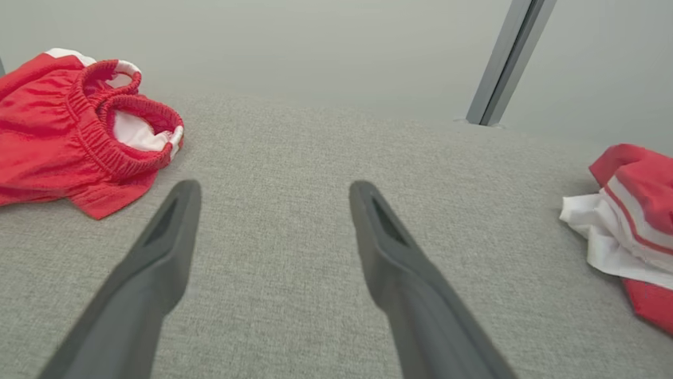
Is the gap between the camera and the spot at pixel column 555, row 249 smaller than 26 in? yes
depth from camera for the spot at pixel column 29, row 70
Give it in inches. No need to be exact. 12 in
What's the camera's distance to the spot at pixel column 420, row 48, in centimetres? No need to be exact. 69 cm
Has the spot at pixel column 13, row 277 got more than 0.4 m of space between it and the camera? no
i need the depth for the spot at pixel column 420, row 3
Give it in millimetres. 642 mm
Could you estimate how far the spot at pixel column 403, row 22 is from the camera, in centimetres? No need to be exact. 66 cm
